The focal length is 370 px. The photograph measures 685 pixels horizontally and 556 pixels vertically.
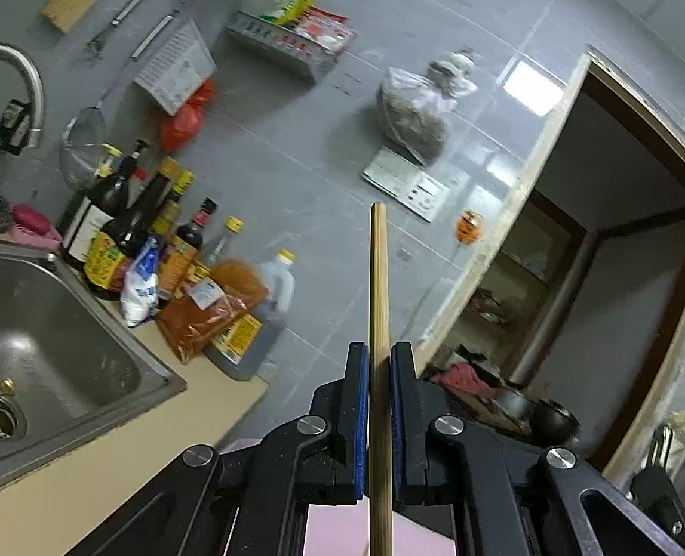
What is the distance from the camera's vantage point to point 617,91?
0.768 metres

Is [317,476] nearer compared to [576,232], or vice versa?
[317,476]

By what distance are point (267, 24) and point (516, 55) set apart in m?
0.624

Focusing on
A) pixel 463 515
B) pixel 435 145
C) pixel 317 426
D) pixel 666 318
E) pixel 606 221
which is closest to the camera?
pixel 463 515

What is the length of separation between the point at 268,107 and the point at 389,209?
0.359 metres

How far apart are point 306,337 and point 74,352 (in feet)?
1.468

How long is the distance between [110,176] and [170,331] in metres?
0.302

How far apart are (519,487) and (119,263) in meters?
0.618

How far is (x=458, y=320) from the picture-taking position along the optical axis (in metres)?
2.037

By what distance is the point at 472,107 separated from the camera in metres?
0.737

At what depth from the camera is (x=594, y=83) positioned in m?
0.807

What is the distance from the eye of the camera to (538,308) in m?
1.930

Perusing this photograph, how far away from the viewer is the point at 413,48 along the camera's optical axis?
0.747m

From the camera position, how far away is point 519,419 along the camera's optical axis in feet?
4.173

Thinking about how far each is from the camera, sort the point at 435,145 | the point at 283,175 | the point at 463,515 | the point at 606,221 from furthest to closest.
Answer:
1. the point at 606,221
2. the point at 283,175
3. the point at 435,145
4. the point at 463,515

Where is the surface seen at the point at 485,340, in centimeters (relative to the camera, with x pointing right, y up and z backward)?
(83.5, -37.9, -202.1)

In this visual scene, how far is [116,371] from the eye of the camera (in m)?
0.459

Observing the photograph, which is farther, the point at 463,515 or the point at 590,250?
the point at 590,250

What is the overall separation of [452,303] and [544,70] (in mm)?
666

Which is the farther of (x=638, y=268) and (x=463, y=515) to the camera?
(x=638, y=268)

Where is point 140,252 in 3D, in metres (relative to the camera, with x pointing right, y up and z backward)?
(-0.331, 0.038, -0.535)

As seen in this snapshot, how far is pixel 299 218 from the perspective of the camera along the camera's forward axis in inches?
29.07

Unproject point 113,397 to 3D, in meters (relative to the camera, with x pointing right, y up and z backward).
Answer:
(-0.344, -0.180, -0.450)
